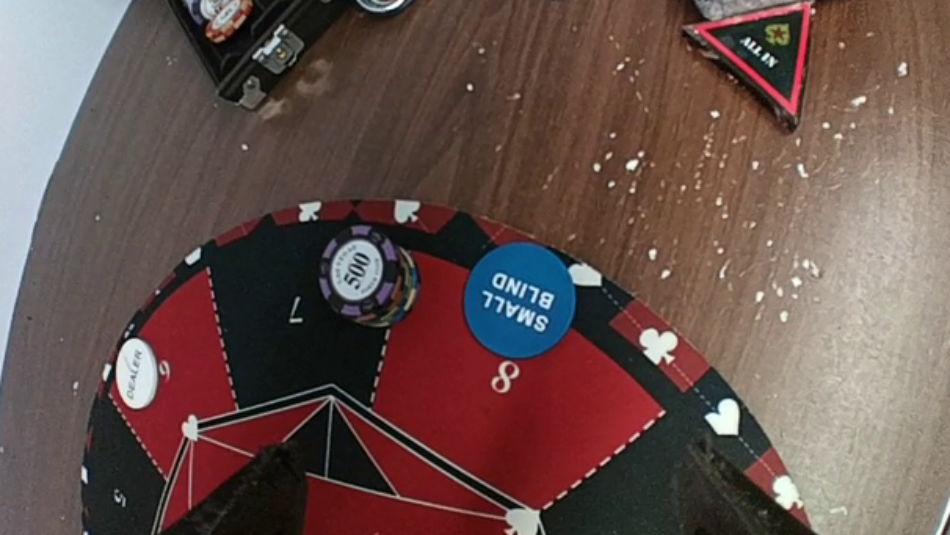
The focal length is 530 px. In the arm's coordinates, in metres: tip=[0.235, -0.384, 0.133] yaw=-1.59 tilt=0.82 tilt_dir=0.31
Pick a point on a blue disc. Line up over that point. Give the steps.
Blue disc: at (519, 289)
Going straight down, the gripper lands at: (588, 425)
Error right in the picture ≈ -0.026 m
Error up in the picture ≈ 0.058 m
Picture right, in the arm's axes = (cos(yaw), sin(yaw)) = (cos(-1.59), sin(-1.59)) = (-0.019, -1.000)
Picture up, in the arm's axes = (-sin(yaw), cos(yaw)) = (1.000, -0.019)
Move = error right × picture right + error up × picture up = -0.026 × (-0.019, -1.000) + 0.058 × (1.000, -0.019) = (0.058, 0.025) m
New position = tip + move = (0.235, -0.384) + (0.058, 0.025) = (0.293, -0.359) m
Distance to move = √(0.058² + 0.025²) = 0.063 m
Lined up already (within 0.02 m)? 0.063 ≥ 0.02, so no
